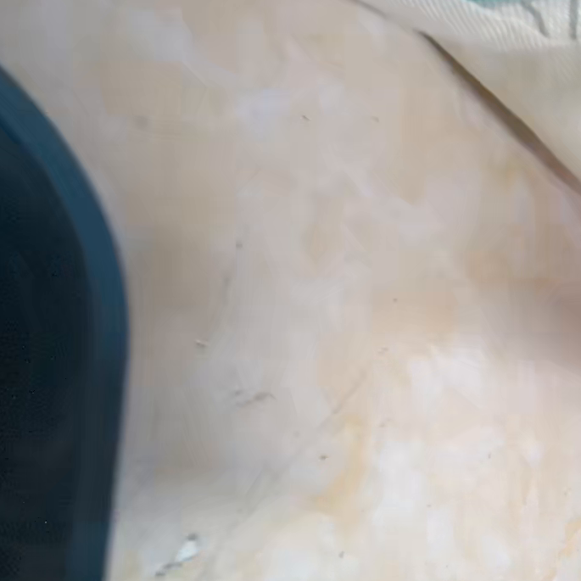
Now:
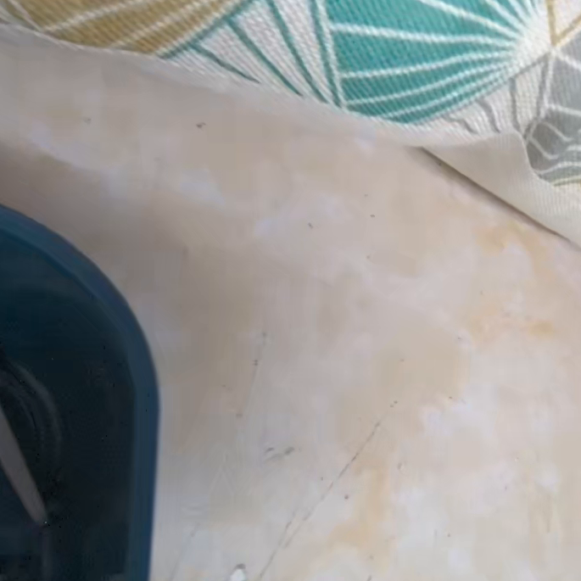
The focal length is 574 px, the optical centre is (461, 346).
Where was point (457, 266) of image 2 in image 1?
[462, 199]
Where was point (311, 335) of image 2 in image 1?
[297, 256]
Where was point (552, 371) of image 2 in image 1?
[543, 332]
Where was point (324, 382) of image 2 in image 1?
[307, 317]
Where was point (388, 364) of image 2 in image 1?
[381, 303]
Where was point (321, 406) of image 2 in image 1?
[301, 345]
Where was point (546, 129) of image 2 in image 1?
out of view
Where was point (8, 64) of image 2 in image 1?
out of view
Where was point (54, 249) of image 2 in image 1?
out of view
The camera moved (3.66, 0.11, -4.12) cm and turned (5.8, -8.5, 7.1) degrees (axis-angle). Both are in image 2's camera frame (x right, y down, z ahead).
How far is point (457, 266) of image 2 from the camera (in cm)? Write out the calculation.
In image 1: (462, 199)
Lens distortion: small, but non-square pixels can throw off triangulation
Estimated depth: about 31.5 cm
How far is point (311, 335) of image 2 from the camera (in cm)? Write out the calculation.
In image 1: (297, 256)
Lens distortion: small
Without the rotation = (297, 256) rotated by (-5.8, 8.5, -7.1) degrees = (381, 332)
Disparity in x = 381 - 311 = 70 px
Pixels from centre = 381 - 461 = -80 px
Depth = (focal length * move right - pixels from centre * move ahead) / disparity = (574 * 3.66 - (-80) * (-4.12)) / 70 = (2100.84 - 329.6) / 70 = 1771.24 / 70 = 25.3 cm
